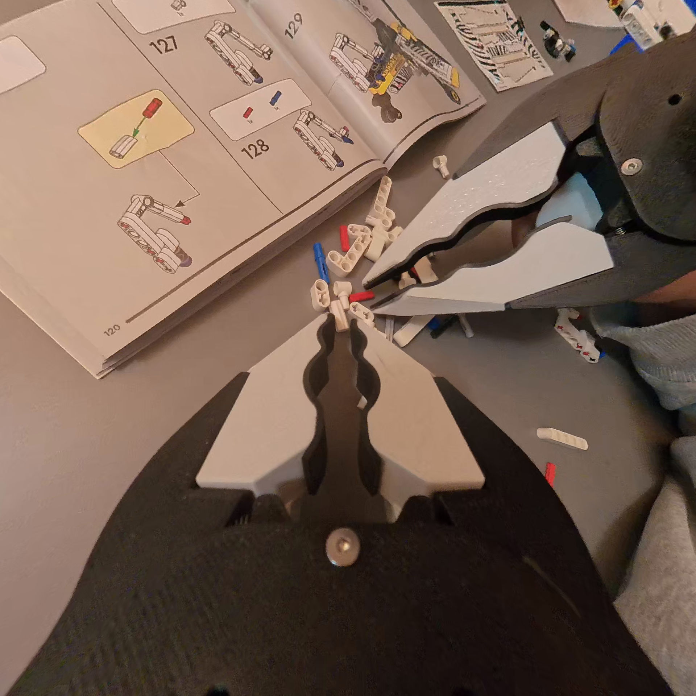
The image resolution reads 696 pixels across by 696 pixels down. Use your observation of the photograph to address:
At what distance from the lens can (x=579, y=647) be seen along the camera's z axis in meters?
0.04

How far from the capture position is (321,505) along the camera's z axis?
13.3cm

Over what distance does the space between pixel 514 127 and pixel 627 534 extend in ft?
0.89

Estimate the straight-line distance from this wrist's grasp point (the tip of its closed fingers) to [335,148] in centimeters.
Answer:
9.3

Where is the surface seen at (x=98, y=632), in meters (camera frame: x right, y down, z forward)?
(-0.036, 0.041, 0.043)

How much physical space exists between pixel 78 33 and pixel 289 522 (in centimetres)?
20.3

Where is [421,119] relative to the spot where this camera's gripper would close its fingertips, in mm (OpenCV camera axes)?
(47, -132, 34)

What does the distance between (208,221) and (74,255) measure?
5.0 centimetres

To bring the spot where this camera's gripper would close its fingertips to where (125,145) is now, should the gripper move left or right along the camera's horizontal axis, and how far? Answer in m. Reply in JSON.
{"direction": "left", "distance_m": 0.093}

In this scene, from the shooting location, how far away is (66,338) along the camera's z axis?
0.359 ft

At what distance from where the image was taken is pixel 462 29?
11.45 inches

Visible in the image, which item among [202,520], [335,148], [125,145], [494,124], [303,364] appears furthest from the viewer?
[494,124]

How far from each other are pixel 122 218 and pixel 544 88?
17.8 cm

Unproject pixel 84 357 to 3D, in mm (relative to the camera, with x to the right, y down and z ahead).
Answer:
(-100, 3, 110)

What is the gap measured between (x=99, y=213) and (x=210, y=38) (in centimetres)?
10.4

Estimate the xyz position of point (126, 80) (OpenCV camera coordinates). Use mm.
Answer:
(-95, -115, 125)

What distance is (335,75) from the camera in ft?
0.58

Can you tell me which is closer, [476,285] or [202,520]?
[202,520]

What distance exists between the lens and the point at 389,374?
0.10m

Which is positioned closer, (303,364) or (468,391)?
(303,364)

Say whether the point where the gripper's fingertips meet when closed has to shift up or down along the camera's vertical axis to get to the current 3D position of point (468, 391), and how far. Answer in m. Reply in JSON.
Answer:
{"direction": "down", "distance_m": 0.042}

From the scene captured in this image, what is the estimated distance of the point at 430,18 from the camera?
272 mm

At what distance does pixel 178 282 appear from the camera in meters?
0.12

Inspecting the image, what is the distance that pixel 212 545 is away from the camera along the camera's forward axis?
50 millimetres

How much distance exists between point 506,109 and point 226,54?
0.27m

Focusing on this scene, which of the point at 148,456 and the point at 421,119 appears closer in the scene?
the point at 148,456

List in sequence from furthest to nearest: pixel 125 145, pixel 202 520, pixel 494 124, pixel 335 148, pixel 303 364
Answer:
1. pixel 494 124
2. pixel 335 148
3. pixel 125 145
4. pixel 303 364
5. pixel 202 520
